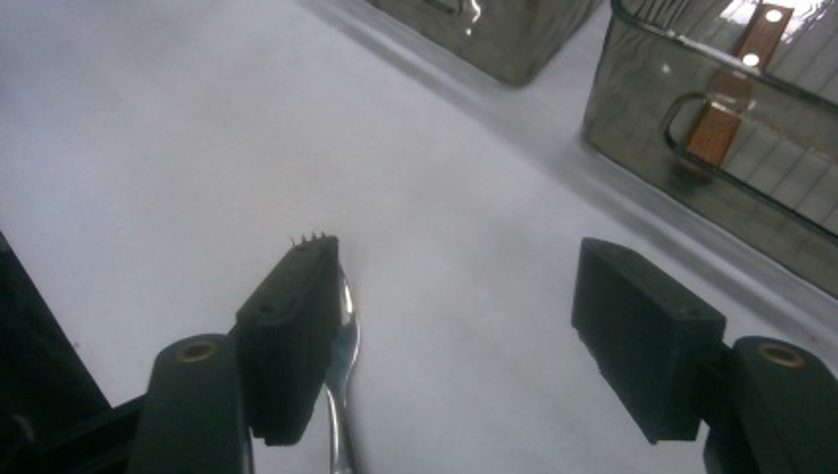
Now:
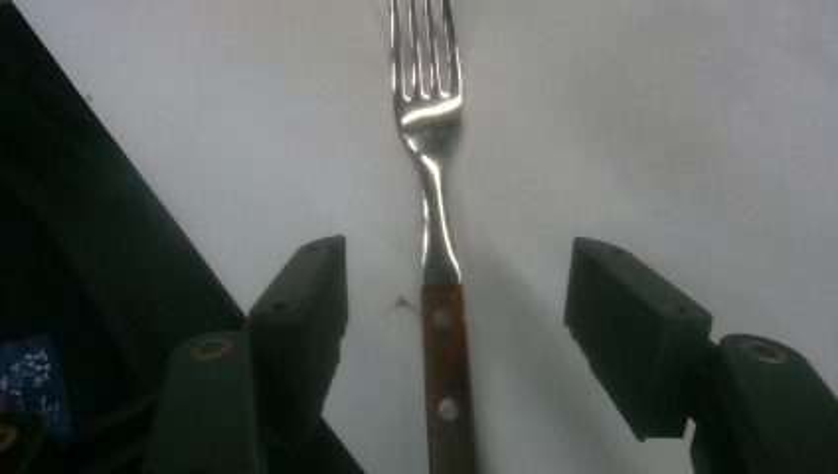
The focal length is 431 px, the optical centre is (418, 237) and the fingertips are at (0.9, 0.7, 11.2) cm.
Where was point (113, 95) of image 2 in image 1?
[95, 340]
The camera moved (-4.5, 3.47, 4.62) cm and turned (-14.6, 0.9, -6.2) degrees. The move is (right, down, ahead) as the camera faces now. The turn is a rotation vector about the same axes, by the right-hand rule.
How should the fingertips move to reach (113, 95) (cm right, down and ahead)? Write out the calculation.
In image 1: (95, 340)
Lens distortion: small
Corrected for the turn = (95, 340) rotated by (14.6, -0.9, 6.2) degrees = (87, 194)
Parallax in y = 194 - 95 = 99 px
Pixels from centre = 194 - 237 = -43 px
Depth = (focal length * move down - pixels from centre * move ahead) / parallax = (431 * 3.47 - (-43) * 4.62) / 99 = (1495.57 - (-198.66)) / 99 = 1694.23 / 99 = 17.1 cm
Right of the camera = (x - centre x) * depth / focal length = (113 - 418) * 17.1 / 431 = -12.1 cm
Down from the camera = (y - centre y) * depth / focal length = (95 - 237) * 17.1 / 431 = -5.6 cm
Offset = (right, down, depth) - fingertips = (-12.1, -5.6, 17.1) - (0.9, 0.7, 11.2) = (-13.0, -6.3, 5.9) cm
Between the fingers? no
